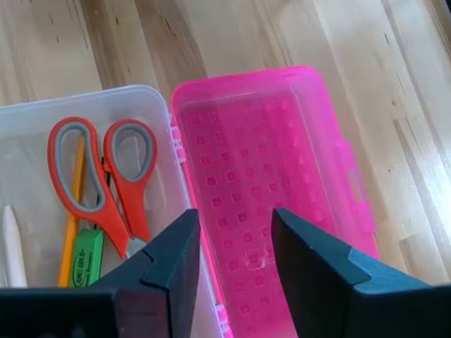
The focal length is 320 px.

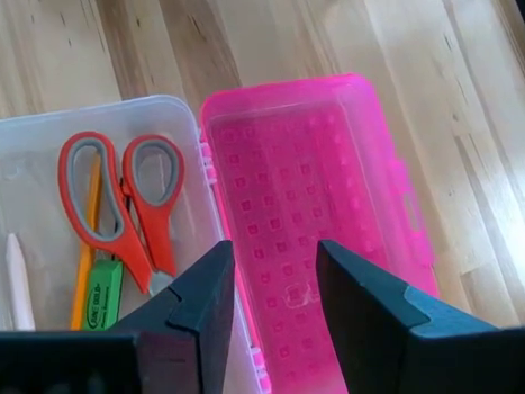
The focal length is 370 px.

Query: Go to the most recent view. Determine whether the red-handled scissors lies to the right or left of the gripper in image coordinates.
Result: left
